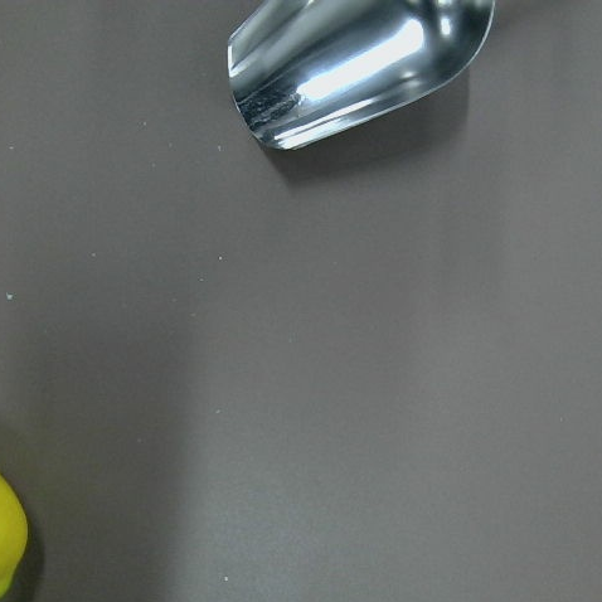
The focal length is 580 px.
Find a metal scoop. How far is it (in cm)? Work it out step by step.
Pixel: (354, 69)
Opposite edges: (228, 74), (459, 74)
Size in the image = 459 - 228 = 231 px
Physical size ≈ 12.5 cm
Depth = focal length · physical size / size in the image = 580 · 12.5 / 231 = 31.4 cm
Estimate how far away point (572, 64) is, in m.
0.346
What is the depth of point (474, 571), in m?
0.338
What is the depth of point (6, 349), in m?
0.325
